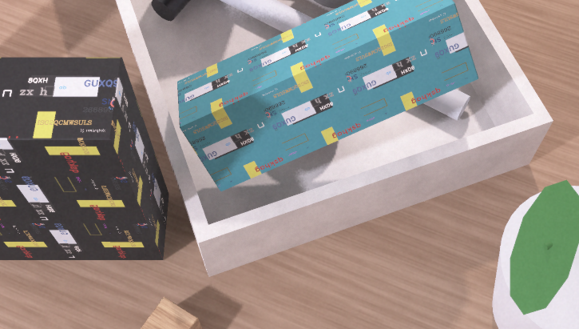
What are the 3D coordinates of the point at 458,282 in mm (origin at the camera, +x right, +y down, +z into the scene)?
(139, 98, 640)

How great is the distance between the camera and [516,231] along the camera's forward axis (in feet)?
1.79

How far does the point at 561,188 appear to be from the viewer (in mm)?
432

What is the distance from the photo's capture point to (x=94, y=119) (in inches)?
18.77

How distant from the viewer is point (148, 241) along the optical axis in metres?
0.61

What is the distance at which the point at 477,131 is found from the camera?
2.307ft

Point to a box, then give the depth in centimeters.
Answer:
[56,162], 49.7 centimeters

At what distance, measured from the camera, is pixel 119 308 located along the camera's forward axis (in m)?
0.63

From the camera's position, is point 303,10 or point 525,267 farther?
point 303,10

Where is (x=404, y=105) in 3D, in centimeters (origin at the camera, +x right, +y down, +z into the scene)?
(8.7, -4.5, 58.8)

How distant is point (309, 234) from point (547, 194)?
0.823 feet

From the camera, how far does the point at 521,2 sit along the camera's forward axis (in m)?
0.78

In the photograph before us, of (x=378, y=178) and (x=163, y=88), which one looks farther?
(x=163, y=88)

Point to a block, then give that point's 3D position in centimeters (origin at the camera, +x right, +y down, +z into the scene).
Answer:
(170, 327), at (-9.1, 12.4, 59.2)

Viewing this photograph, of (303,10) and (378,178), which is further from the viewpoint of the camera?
(303,10)

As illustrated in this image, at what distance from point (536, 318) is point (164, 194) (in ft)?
1.03

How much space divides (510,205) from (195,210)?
0.28 metres

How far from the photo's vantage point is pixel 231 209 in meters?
0.67

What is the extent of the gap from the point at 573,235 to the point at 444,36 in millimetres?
191
